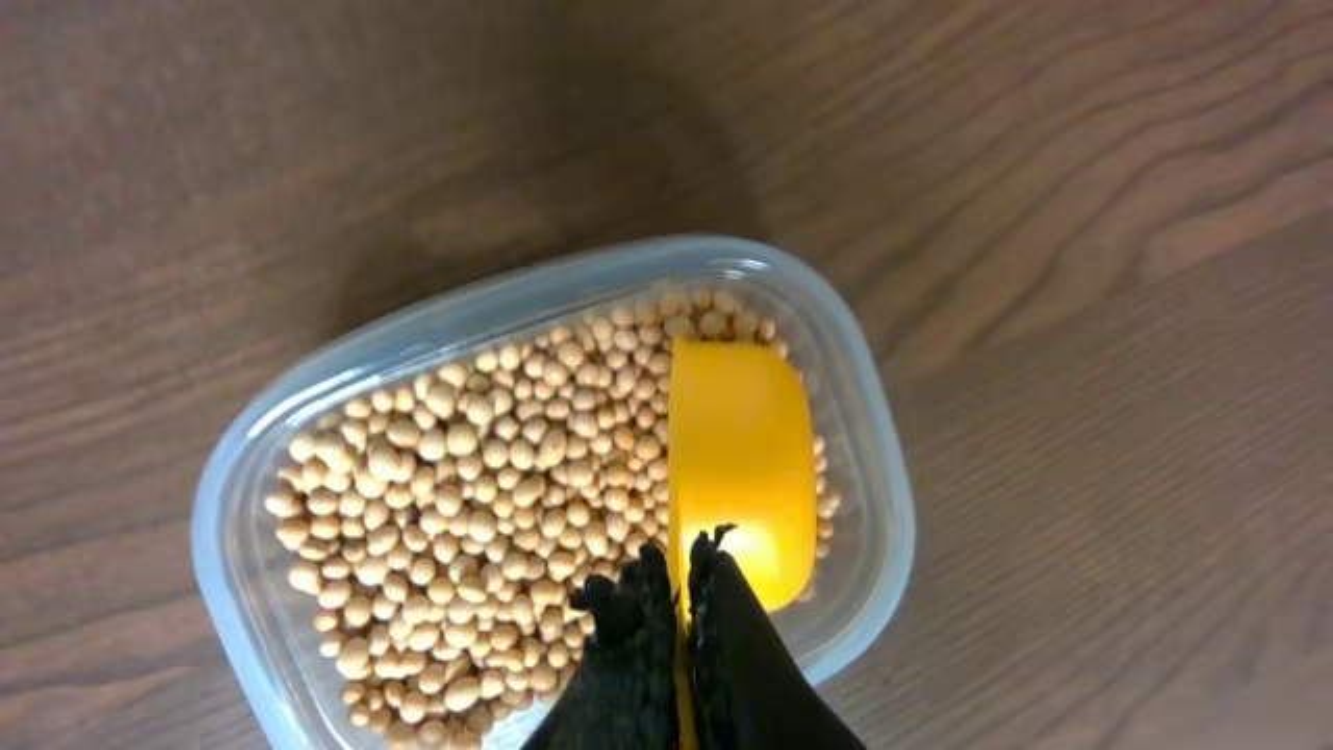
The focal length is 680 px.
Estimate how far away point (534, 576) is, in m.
0.17
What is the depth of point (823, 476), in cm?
18.9
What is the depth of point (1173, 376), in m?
0.27
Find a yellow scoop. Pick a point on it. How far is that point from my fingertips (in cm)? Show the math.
Where the fingertips would meet: pixel (658, 619), depth: about 9.5 cm
Yellow scoop: pixel (740, 469), depth: about 12.7 cm
Forward = object depth - fingertip depth = 12.7 - 9.5 = 3.2 cm
Right of the fingertips: about 1.5 cm
Down from the fingertips: about -1.6 cm
Straight-line distance = sqrt(forward^2 + right^2 + down^2) = sqrt(3.2^2 + 1.5^2 + (-1.6)^2) = 3.9 cm
